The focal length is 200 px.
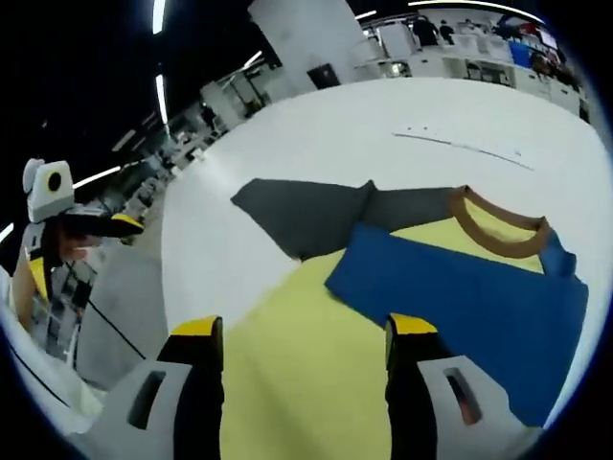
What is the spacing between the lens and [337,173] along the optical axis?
341 mm

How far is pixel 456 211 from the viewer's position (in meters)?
0.18

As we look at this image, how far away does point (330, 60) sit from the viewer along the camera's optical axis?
6.677 feet

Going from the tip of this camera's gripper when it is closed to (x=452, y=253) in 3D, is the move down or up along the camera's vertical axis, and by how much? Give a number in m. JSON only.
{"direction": "up", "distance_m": 0.032}

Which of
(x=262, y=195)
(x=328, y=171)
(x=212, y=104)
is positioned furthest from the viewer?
(x=212, y=104)

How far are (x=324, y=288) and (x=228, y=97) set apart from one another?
618.1cm

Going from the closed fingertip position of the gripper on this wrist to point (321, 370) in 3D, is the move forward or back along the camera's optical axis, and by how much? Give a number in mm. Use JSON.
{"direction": "forward", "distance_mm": 23}

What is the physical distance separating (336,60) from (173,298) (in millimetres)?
3051

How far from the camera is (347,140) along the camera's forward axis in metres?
0.42

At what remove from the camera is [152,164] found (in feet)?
13.78

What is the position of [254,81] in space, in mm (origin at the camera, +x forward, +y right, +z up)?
(4305, -1334, 4009)

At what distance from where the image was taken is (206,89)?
4.10 meters

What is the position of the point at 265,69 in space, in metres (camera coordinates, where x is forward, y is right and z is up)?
(4.001, -0.986, 4.185)

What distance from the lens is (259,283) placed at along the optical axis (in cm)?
25.6

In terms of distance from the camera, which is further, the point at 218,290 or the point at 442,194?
the point at 218,290

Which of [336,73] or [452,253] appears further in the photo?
[336,73]

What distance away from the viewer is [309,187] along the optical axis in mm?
350

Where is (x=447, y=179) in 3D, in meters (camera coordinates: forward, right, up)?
(0.221, 0.197, 0.069)

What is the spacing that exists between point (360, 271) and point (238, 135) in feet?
4.10

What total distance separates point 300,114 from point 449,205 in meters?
0.79

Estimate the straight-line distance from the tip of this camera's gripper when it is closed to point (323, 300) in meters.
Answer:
0.07

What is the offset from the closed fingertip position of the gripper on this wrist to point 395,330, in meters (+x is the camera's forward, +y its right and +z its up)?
(-0.041, 0.035, 0.005)

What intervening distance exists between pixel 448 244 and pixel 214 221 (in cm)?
45.5

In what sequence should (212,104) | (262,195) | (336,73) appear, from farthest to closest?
(212,104), (336,73), (262,195)

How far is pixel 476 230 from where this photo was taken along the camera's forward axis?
15.7 centimetres

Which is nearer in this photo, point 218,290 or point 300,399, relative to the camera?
point 300,399

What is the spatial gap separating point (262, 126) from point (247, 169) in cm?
55.2
